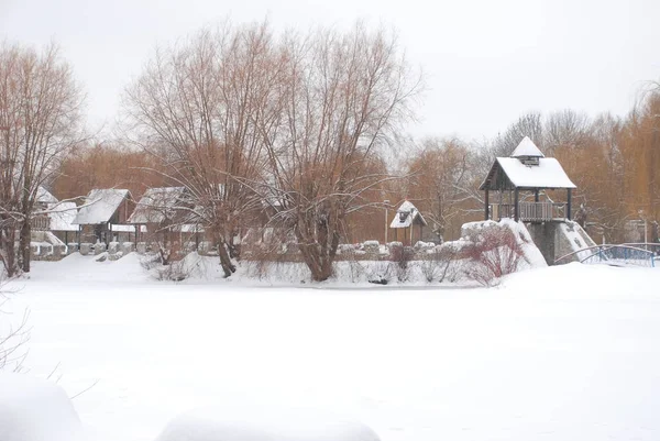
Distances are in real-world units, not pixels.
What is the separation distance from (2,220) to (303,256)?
643 inches

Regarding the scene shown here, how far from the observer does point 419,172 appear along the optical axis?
39562mm

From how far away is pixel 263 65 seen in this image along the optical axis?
35906 mm

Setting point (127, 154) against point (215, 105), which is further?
point (127, 154)

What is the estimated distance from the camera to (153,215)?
38.3 meters

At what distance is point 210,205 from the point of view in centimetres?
3625

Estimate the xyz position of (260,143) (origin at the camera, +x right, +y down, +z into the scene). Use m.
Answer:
(-3.64, -4.02, 37.03)

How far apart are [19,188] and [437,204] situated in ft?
126

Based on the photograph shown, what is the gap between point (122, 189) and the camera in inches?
1984

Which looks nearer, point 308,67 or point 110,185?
point 308,67

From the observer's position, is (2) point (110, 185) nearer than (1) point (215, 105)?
No

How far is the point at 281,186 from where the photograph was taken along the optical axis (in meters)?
35.9

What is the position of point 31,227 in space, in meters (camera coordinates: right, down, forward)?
(-17.69, 0.39, 42.06)

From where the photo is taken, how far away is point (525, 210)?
131 feet

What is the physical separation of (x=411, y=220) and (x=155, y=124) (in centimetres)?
2469

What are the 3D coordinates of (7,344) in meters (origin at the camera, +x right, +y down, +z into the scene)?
(-5.88, 2.26, 12.93)

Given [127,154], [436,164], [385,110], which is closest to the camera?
[385,110]

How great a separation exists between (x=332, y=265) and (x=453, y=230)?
1312 inches

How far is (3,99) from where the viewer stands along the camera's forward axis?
37500 mm

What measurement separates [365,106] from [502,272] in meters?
10.4

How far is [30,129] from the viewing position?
38719 mm

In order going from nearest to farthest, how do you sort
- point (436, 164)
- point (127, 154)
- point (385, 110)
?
point (385, 110), point (127, 154), point (436, 164)

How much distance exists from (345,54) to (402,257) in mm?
10994
